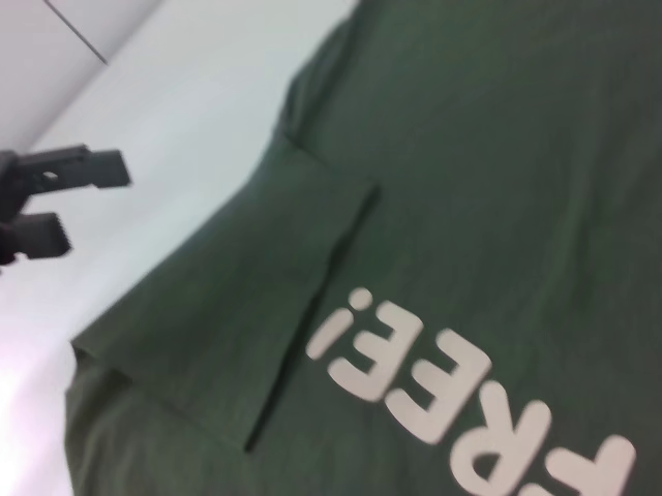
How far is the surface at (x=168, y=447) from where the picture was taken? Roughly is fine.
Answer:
15 inches
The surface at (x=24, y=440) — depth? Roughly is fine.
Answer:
18 inches
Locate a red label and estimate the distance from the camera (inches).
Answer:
I can't spot any red label.
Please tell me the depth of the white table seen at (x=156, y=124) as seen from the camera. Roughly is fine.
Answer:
23 inches
